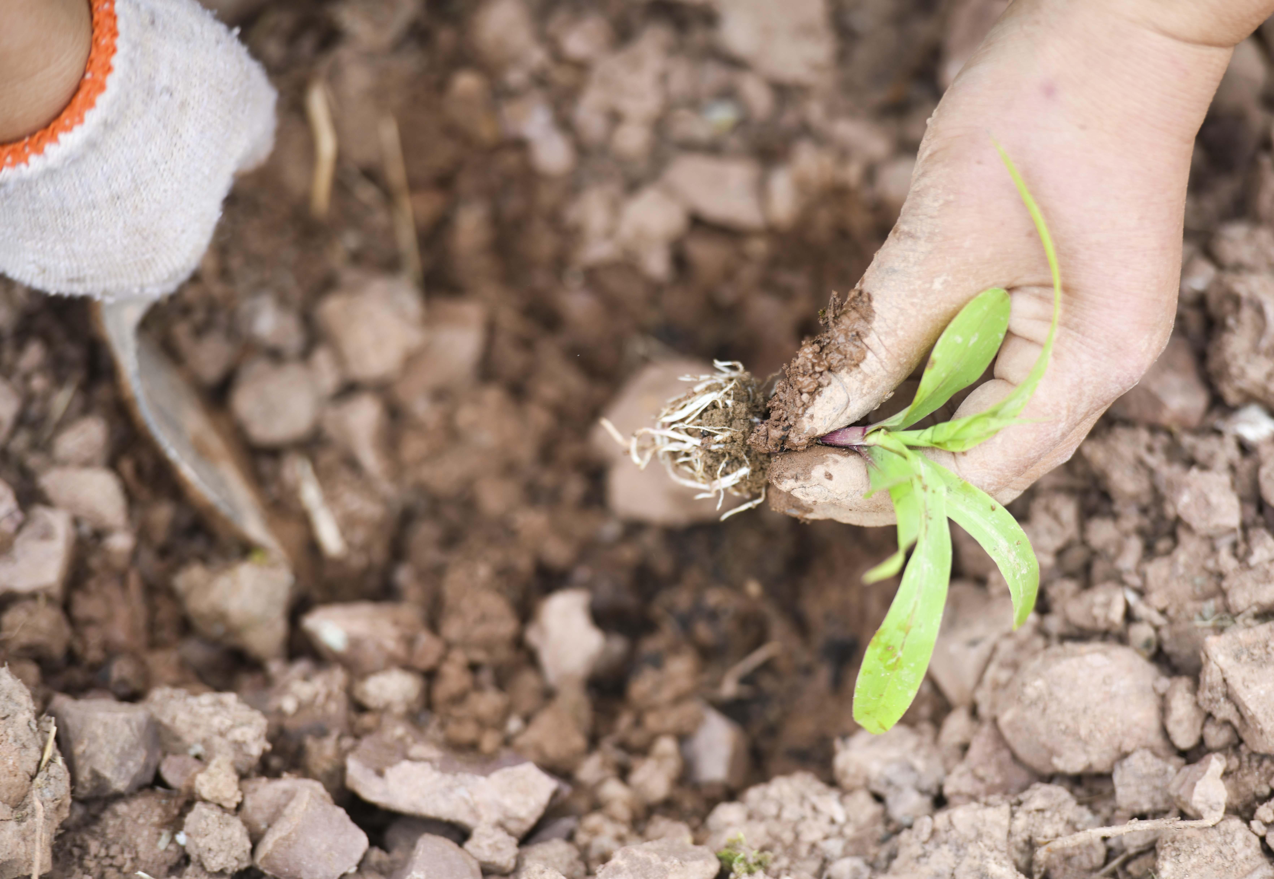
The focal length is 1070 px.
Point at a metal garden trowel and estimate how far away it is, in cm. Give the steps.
Position in the image: (182, 427)
Edge pixels: (101, 302), (284, 562)
Size in pixels = √((284 - 101)² + (562 - 302)²) = 318 px
True size ≈ 10.4 cm
Depth = focal length × true size / size in pixels = 1070 × 10.4 / 318 = 35.0 cm
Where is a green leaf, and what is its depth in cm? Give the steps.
Position in the image: (1027, 387)
Edge pixels: (963, 451), (1042, 214)
Size in pixels = √((1042 - 963)² + (451 - 214)²) = 250 px
True size ≈ 5.9 cm
Depth = focal length × true size / size in pixels = 1070 × 5.9 / 250 = 25.3 cm
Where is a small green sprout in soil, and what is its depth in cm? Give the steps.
Position in the image: (943, 496)
Edge pixels: (882, 730), (1019, 175)
Size in pixels = √((1019 - 882)² + (730 - 175)²) = 572 px
True size ≈ 14.2 cm
Depth = focal length × true size / size in pixels = 1070 × 14.2 / 572 = 26.6 cm
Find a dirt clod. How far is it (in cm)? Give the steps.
Position in the image: (1082, 708)
Edge pixels: (999, 723), (1158, 696)
Size in pixels = √((1158 - 999)² + (723 - 696)²) = 161 px
True size ≈ 4.2 cm
Depth = focal length × true size / size in pixels = 1070 × 4.2 / 161 = 27.9 cm
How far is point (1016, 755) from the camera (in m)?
0.292
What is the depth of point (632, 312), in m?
0.412
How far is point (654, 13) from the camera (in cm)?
42.6
